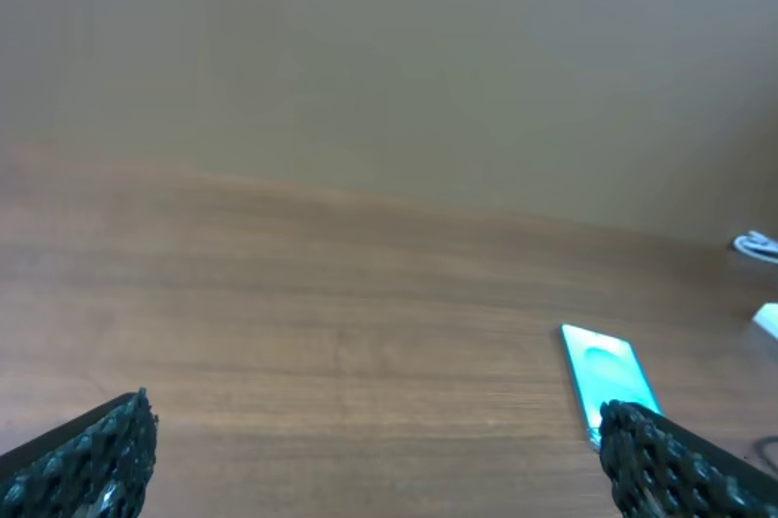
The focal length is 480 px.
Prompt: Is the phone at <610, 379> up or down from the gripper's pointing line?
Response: You'd move down.

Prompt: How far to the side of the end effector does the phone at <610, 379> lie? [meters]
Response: Estimate: 0.187 m to the right.

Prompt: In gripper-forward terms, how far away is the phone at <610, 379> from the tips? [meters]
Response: The phone at <610, 379> is 0.244 m ahead.

